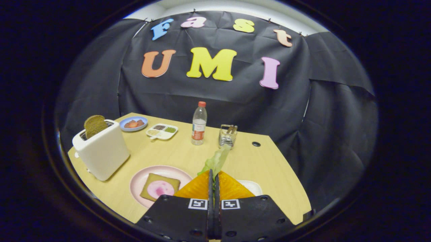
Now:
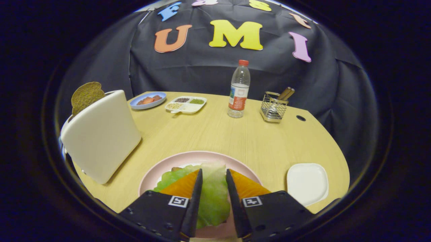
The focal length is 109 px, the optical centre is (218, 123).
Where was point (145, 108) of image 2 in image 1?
[131, 131]
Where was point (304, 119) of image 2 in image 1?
[259, 145]
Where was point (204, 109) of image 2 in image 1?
[174, 137]
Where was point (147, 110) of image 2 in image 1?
[132, 133]
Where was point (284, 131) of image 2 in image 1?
[233, 156]
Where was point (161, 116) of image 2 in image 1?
[142, 139]
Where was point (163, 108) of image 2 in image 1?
[145, 133]
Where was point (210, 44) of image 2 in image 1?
[187, 74]
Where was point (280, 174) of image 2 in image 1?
hidden
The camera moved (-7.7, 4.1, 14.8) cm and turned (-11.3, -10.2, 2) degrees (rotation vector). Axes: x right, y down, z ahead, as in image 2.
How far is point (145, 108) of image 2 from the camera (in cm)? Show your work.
Same point in image 1: (131, 131)
Lens distortion: too large to triangulate
Depth by eye ≈ 40.4 cm
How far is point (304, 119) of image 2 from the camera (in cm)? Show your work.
Same point in image 1: (259, 145)
Lens distortion: too large to triangulate
Depth by eye ≈ 44.4 cm
